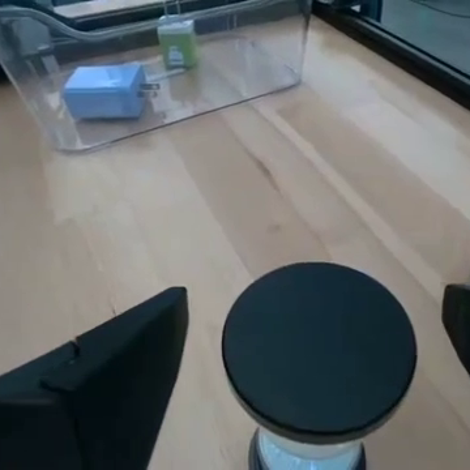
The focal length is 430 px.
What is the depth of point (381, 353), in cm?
9.8
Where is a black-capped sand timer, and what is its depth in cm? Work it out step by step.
Location: (319, 345)
Opposite edges: (225, 366), (414, 366)
Size in the image = 414 − 225 = 189 px
Actual size ≈ 4.3 cm
Distance = focal length × actual size / size in the image = 430 × 4.3 / 189 = 9.8 cm
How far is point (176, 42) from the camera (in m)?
0.310
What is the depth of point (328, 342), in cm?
10.0
